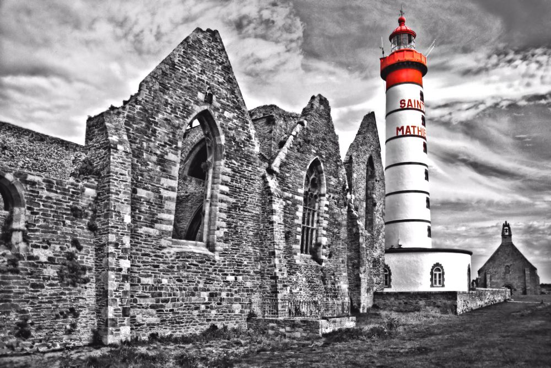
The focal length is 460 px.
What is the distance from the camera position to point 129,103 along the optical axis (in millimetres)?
12070

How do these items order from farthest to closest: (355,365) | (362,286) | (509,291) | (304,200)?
(509,291)
(362,286)
(304,200)
(355,365)

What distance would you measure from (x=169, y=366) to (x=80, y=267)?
3.29 m

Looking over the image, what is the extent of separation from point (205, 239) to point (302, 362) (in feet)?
17.8

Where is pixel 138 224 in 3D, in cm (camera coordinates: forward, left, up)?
(1170, 349, -104)

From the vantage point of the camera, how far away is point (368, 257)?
2512cm

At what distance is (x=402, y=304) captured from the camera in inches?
941

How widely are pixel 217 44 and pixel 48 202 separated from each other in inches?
299

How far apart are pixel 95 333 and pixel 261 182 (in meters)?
7.28

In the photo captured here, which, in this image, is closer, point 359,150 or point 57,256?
point 57,256

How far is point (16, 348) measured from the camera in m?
8.90

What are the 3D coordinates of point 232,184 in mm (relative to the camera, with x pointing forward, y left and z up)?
(14609, 1376, -18)

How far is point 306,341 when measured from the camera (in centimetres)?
1259

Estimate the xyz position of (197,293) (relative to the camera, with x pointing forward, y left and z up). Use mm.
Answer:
(12875, 2186, -3059)

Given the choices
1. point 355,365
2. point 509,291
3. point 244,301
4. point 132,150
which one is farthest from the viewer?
point 509,291

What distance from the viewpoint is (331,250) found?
1877 centimetres

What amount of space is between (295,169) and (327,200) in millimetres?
2484

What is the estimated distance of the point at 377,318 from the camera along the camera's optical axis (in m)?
20.8

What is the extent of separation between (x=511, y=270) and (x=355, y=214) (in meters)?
36.7

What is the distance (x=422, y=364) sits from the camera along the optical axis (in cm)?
915

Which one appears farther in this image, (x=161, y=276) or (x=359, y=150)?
(x=359, y=150)

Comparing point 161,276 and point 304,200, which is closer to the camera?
point 161,276

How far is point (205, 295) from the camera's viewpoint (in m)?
13.1
